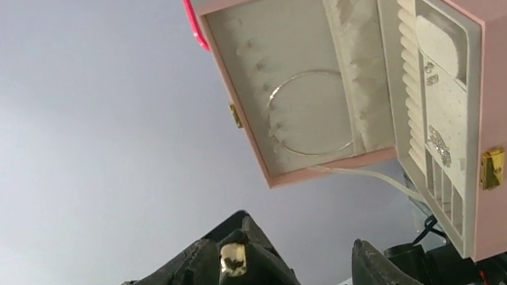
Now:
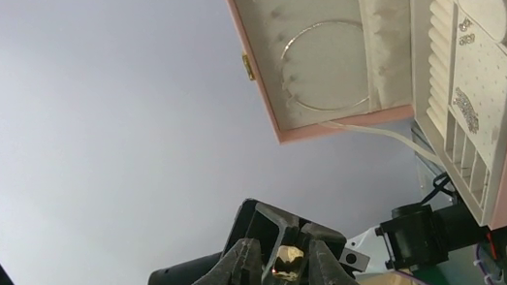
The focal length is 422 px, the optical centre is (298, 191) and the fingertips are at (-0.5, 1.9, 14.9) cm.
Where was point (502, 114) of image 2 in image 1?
[466, 144]
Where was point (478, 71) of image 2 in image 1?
[444, 107]
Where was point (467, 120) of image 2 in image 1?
[441, 155]
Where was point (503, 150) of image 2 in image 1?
[473, 179]
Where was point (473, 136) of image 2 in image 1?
[448, 170]
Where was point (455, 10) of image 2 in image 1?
[419, 54]
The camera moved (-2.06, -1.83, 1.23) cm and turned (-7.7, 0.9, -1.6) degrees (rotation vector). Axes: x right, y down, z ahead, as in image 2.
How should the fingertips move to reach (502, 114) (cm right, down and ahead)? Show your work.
Same point in image 1: (466, 144)
Lens distortion: small
Without the rotation = (466, 144) rotated by (7.7, -0.9, 1.6) degrees = (464, 91)
Disparity in x = 464 - 502 = -38 px
Pixels from centre = 464 - 298 = 166 px
Depth = (focal length × move right - pixels from centre × move ahead) / disparity = (422 × (-2.06) - 166 × 1.23) / (-38) = (-869.32 - 204.18) / (-38) = -1073.5 / (-38) = 28.2 cm
Right of the camera = (x - centre x) × depth / focal length = (502 - 298) × 28.2 / 422 = 13.6 cm
Down from the camera = (y - centre y) × depth / focal length = (114 - 191) × 28.2 / 422 = -5.1 cm
From the fingertips = (right, down, depth) - fingertips = (13.6, -5.1, 28.2) - (-0.5, 1.9, 14.9) = (14.1, -7.0, 13.3) cm
If I closed now, would that point be between the fingertips? no
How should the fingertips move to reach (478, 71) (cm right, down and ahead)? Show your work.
Same point in image 1: (444, 107)
Lens distortion: small
Without the rotation = (444, 107) rotated by (7.7, -0.9, 1.6) degrees = (445, 51)
Disparity in x = 445 - 478 = -33 px
Pixels from centre = 445 - 298 = 147 px
Depth = (focal length × move right - pixels from centre × move ahead) / disparity = (422 × (-2.06) - 147 × 1.23) / (-33) = (-869.32 - 180.81) / (-33) = -1050.13 / (-33) = 31.8 cm
Right of the camera = (x - centre x) × depth / focal length = (478 - 298) × 31.8 / 422 = 13.6 cm
Down from the camera = (y - centre y) × depth / focal length = (71 - 191) × 31.8 / 422 = -9.0 cm
From the fingertips = (right, down, depth) - fingertips = (13.6, -9.0, 31.8) - (-0.5, 1.9, 14.9) = (14.1, -10.9, 16.9) cm
If I closed now, would that point be between the fingertips? no
